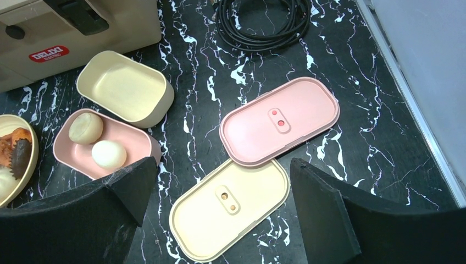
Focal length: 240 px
Identify the pink lid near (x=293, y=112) and give its position relative to the camera as x, y, z in millimeters, using the axes x right, y down, z forward. (96, -35, 379)
